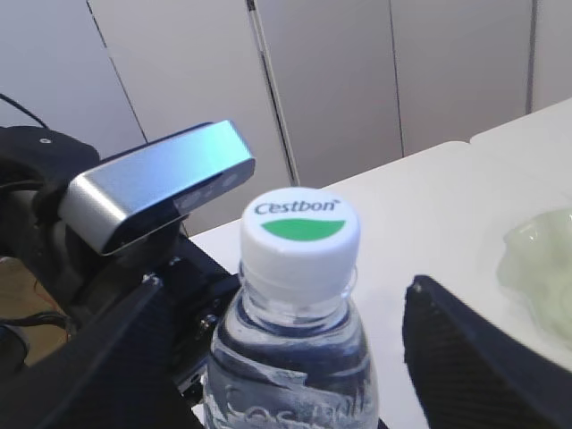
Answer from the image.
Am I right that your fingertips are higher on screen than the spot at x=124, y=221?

no

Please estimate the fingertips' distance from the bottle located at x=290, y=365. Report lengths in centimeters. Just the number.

2.3

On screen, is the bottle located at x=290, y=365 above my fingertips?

no

